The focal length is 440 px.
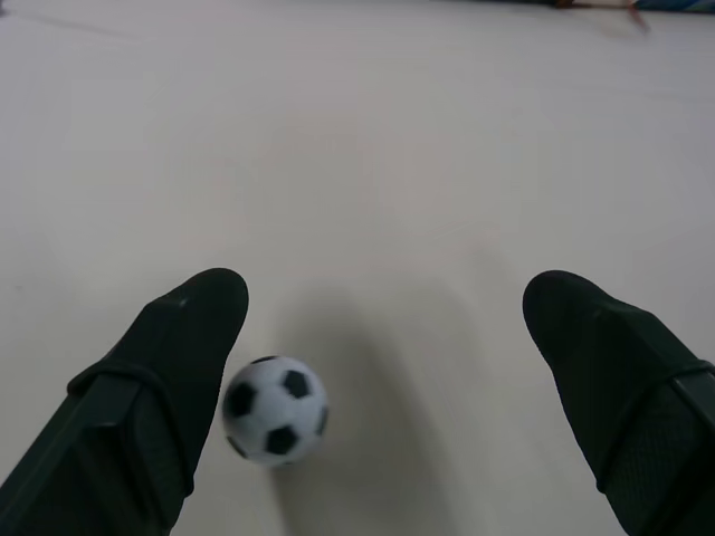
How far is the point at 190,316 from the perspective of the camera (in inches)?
2.84

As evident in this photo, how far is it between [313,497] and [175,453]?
0.043m

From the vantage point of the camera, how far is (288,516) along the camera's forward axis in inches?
3.70

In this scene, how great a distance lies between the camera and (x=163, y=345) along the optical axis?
0.065 m

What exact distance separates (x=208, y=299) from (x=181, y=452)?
2.6 centimetres

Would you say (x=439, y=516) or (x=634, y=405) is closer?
(x=634, y=405)

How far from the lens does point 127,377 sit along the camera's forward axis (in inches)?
2.39

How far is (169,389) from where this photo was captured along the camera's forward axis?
64mm

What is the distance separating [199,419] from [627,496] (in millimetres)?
69

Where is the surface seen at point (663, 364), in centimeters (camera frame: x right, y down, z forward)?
(4.4, 1.4, 6.3)

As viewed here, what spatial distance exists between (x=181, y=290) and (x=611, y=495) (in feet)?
0.270

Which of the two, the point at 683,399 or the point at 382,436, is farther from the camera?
the point at 382,436

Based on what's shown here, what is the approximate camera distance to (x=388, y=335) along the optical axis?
131 millimetres

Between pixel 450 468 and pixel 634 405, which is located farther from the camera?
pixel 450 468

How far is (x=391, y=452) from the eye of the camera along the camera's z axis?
0.353 ft

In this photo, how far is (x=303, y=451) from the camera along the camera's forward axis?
3.78 inches

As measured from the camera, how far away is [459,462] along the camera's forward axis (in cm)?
10.5

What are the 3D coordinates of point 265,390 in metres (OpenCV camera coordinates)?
(-0.020, 0.026, 0.095)

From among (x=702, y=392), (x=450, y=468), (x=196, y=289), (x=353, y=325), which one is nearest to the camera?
(x=702, y=392)

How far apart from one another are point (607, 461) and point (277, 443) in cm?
6.2

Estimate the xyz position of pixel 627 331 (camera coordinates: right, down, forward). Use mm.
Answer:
(43, 10, 70)

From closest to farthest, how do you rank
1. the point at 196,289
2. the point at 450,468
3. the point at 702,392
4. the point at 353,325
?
the point at 702,392, the point at 196,289, the point at 450,468, the point at 353,325
